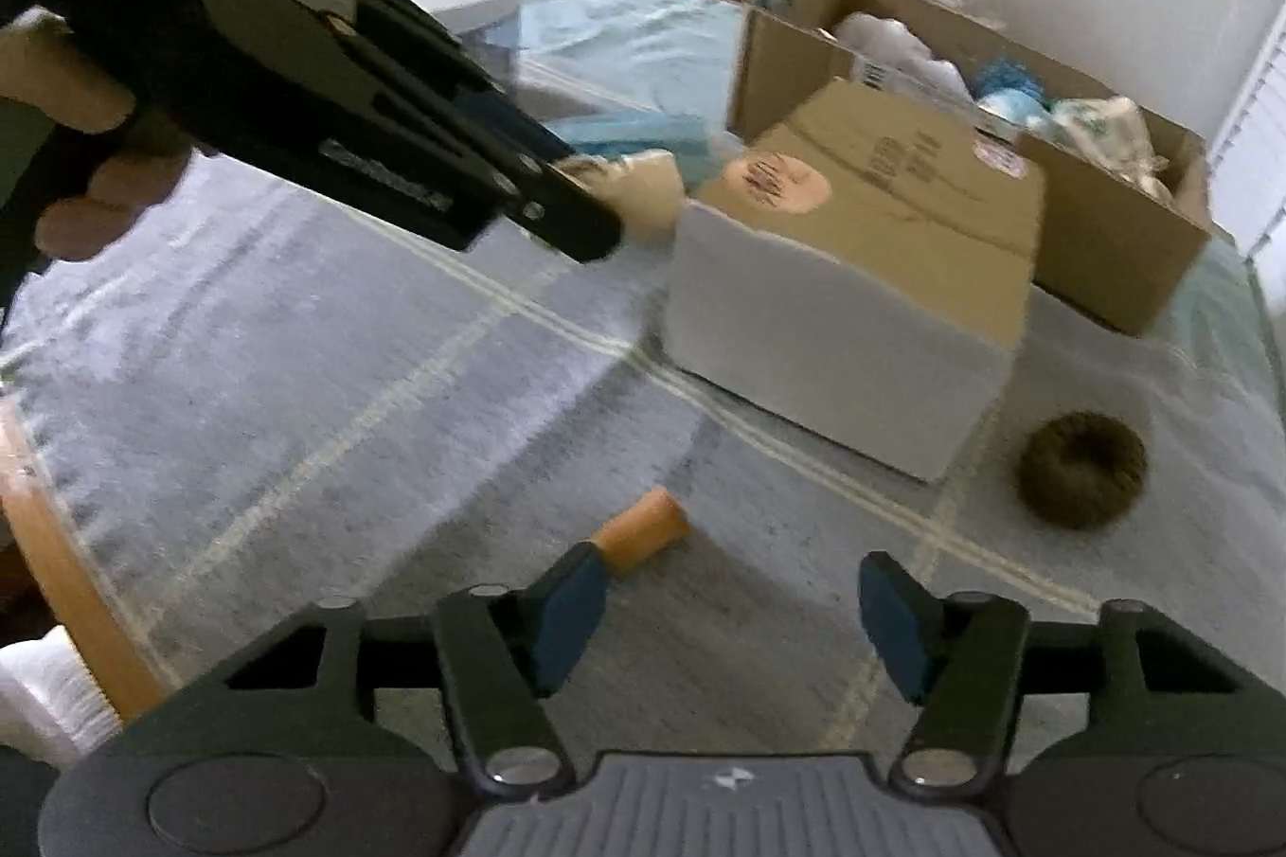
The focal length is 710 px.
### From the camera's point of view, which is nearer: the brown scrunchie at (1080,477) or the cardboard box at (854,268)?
the cardboard box

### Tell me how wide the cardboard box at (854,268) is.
9 centimetres

